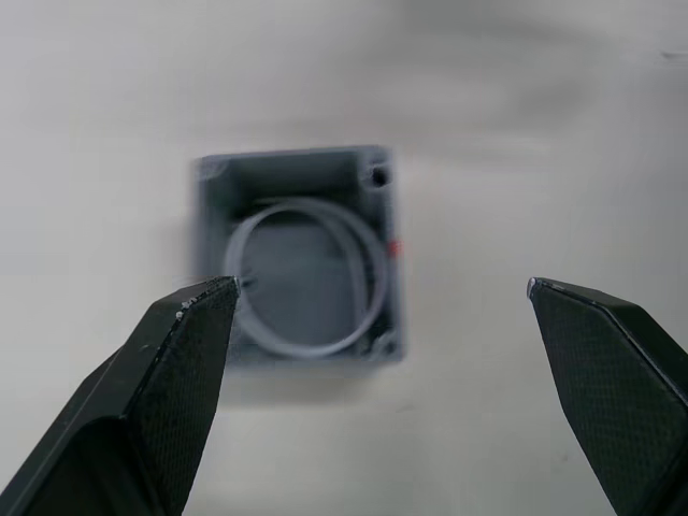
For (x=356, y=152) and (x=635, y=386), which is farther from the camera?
(x=356, y=152)

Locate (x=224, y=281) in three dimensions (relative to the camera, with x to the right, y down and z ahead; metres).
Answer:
(-0.028, 0.006, 0.097)

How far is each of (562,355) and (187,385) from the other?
0.073 m

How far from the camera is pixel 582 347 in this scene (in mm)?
79

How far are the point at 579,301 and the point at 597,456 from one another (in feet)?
0.091

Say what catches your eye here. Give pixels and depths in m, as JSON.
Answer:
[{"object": "box", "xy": [305, 255], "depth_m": 0.177}]

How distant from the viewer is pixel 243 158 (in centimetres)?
15.8

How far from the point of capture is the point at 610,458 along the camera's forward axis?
7.1 cm

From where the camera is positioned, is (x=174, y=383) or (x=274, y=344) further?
(x=274, y=344)

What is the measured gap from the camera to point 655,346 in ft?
0.214

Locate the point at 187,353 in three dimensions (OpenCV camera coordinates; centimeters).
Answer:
(-2.6, 1.6, 7.0)

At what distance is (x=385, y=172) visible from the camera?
0.145m

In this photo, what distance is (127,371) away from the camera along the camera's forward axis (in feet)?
0.199

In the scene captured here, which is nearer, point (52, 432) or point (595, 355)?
point (52, 432)

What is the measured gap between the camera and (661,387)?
0.196ft

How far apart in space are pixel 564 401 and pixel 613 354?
2.0 cm

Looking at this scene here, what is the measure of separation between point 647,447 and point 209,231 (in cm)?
14.8

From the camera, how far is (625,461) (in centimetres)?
6.7
